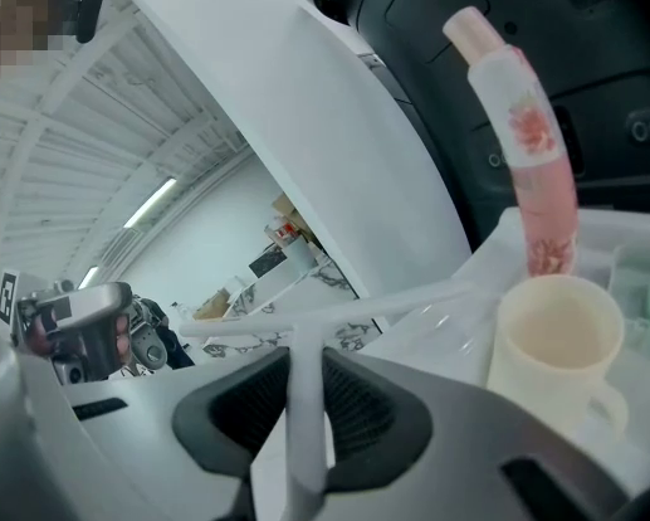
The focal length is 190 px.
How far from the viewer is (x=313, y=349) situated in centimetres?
10.8

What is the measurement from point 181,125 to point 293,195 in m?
2.835

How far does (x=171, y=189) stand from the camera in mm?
2760

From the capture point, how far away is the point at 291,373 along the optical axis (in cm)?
10.1

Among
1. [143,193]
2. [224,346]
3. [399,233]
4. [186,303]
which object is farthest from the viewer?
[186,303]

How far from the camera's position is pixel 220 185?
3.249m

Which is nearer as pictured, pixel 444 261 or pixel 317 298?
pixel 444 261

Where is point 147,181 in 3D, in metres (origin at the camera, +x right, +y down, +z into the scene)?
(-2.581, -1.177, 1.954)

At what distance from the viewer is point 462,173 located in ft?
1.052

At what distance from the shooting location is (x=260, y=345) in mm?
484

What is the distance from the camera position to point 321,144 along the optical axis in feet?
0.858

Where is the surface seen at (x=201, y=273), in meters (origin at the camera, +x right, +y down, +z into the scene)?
(-2.597, 0.289, 3.493)

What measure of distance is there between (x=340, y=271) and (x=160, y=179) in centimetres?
321.4

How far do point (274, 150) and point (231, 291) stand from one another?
4.018 metres

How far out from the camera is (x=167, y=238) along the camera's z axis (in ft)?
10.484

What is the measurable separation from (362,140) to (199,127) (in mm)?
2817

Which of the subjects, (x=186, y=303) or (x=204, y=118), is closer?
(x=204, y=118)

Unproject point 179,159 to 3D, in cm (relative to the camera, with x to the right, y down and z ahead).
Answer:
(-220.7, -158.1, 218.8)

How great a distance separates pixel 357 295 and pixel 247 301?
22.97 inches

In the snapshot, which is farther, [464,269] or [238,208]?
[238,208]

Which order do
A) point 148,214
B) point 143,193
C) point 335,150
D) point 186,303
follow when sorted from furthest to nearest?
point 186,303, point 148,214, point 143,193, point 335,150

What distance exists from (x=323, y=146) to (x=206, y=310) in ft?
12.719

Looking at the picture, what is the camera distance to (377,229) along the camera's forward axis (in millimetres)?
304
